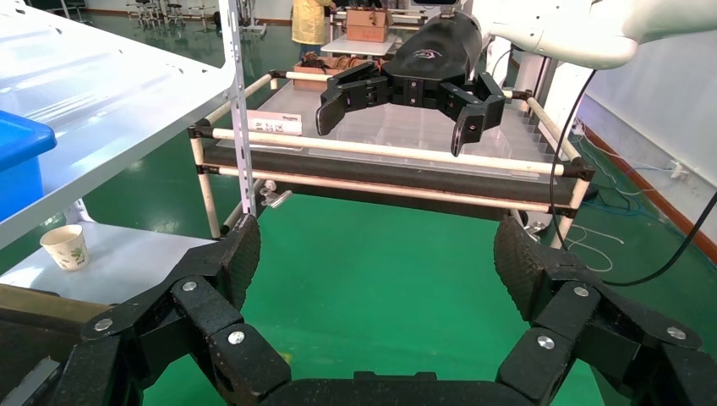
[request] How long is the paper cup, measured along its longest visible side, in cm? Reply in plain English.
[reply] The object referred to as the paper cup is roughly 9.5 cm long.
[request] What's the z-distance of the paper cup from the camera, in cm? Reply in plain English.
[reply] The paper cup is at a depth of 76.9 cm.
